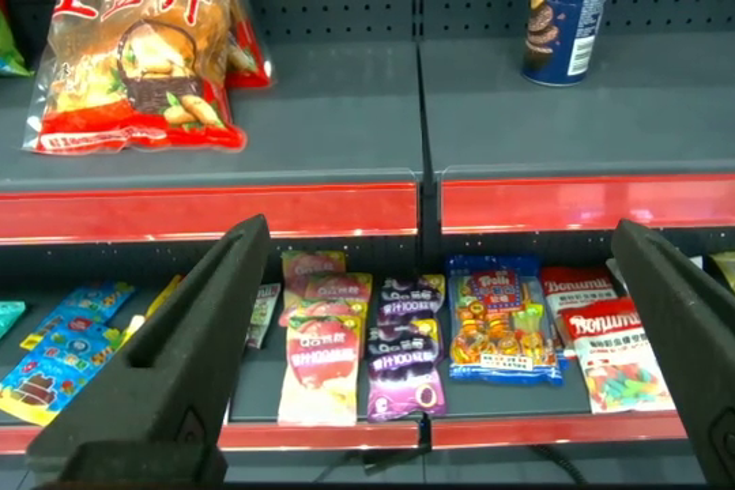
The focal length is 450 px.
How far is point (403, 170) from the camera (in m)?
0.34
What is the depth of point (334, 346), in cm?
67.7
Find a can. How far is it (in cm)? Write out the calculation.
Location: (564, 19)
Endpoints: (527, 36), (592, 45)
Apparent size = √((592 − 527)² + (45 − 36)²) = 66 px
True size ≈ 6.1 cm
Depth = focal length × true size / apparent size = 450 × 6.1 / 66 = 41.6 cm
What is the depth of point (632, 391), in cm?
63.8
